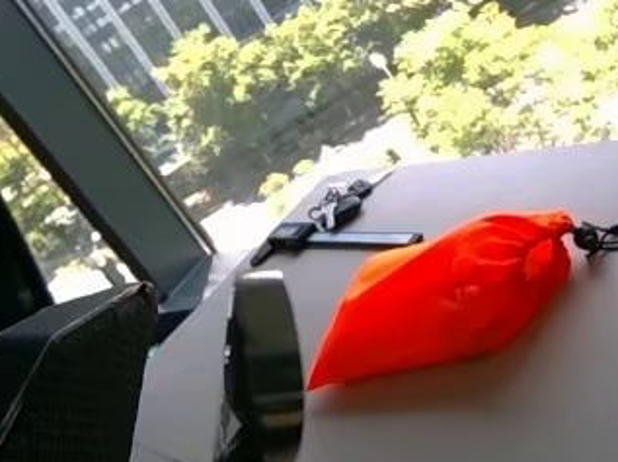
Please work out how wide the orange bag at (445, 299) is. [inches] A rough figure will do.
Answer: I'd estimate 3 inches.
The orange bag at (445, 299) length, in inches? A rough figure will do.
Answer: 7 inches.
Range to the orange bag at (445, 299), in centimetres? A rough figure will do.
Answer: Roughly 50 centimetres from the viewpoint.
